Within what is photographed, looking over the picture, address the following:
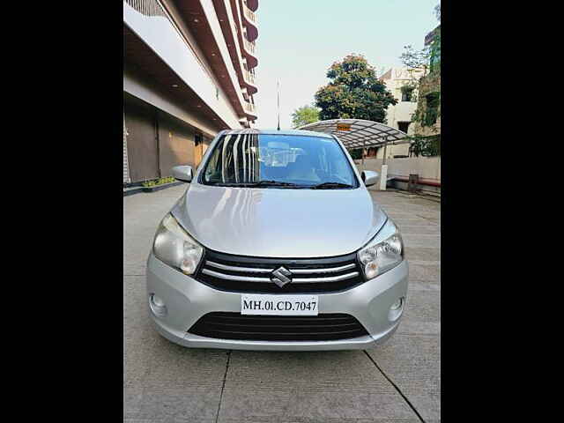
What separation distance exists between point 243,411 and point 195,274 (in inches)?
28.7

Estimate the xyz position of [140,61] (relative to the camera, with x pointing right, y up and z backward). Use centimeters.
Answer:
(-386, 410, -877)

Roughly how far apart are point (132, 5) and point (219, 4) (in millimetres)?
14476

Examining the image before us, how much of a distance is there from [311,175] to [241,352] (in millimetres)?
1468

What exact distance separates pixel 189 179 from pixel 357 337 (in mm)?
1955

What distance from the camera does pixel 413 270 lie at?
3873mm

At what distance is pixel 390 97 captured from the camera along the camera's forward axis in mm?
25766

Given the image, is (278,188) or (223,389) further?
(278,188)

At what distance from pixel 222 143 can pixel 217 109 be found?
54.2 feet

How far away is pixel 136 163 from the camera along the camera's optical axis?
11.1m

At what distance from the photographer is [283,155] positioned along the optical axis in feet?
9.53

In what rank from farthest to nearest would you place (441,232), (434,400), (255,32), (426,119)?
1. (255,32)
2. (426,119)
3. (434,400)
4. (441,232)

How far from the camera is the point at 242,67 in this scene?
3491 cm

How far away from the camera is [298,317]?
63.2 inches

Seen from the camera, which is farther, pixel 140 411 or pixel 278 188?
pixel 278 188

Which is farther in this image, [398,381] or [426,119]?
[426,119]

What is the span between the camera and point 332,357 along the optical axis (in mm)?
2041

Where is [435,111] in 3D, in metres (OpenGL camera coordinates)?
(6.34, 4.12, -13.26)

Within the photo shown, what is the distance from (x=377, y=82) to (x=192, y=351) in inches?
1082

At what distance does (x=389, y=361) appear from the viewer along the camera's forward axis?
6.75ft

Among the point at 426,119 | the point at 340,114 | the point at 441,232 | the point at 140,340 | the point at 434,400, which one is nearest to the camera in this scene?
the point at 441,232

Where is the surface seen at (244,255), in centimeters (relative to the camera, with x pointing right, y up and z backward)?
(-19, -22, -163)

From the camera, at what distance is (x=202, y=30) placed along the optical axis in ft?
52.9
